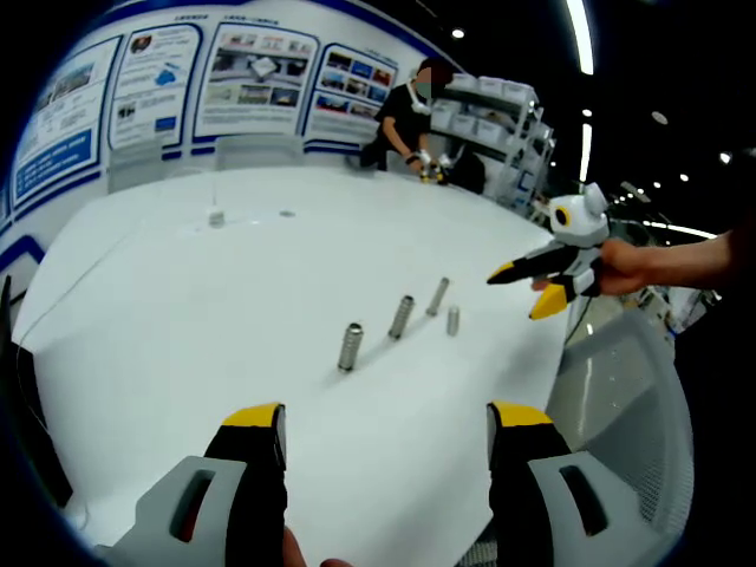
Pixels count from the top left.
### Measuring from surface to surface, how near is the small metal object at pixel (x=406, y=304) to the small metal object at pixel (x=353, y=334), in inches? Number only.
3

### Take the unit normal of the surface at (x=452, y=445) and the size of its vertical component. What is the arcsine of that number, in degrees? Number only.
90

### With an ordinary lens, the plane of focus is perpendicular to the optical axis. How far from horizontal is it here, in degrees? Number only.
57

